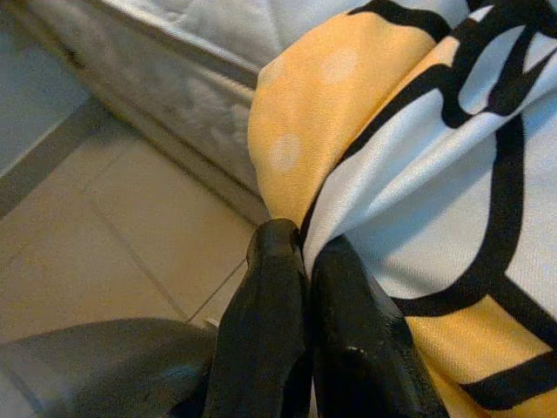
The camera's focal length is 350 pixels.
Prompt: Could you figure out which of the tiled floor located at 96,217 and the spot at pixel 303,297 is farther away?
A: the tiled floor located at 96,217
B: the spot at pixel 303,297
Response: A

Prompt: Is the spot at pixel 299,313 or the spot at pixel 468,395 the nearer one?
A: the spot at pixel 468,395
B: the spot at pixel 299,313
Response: B

Prompt: Taking depth into account, what's the distance between the tiled floor located at 96,217 and the spot at pixel 468,395?
A: 163.6 inches
B: 81.3 inches
C: 40.4 inches
D: 329.0 inches
Response: C

Prompt: The spot at pixel 484,290 — depth?
A: 1.5 inches
B: 3.3 inches
C: 7.3 inches
D: 16.1 inches
Response: B

Prompt: Between the spot at pixel 303,297 and the spot at pixel 442,324, what's the distance?
A: 1.8 inches
B: 1.1 inches
Response: A

Prompt: What is the depth value of the spot at pixel 442,324?
A: 0.7 inches
B: 1.6 inches
C: 7.6 inches
D: 3.5 inches
Response: D

Prompt: Along the viewing direction, how far away is the spot at pixel 330,206?
A: 3.2 inches
B: 2.0 inches
C: 8.4 inches
D: 5.2 inches
Response: A

Prompt: Could you work out the distance between the spot at pixel 484,290 and the spot at pixel 453,44?
A: 2.4 inches
B: 1.3 inches
Response: A

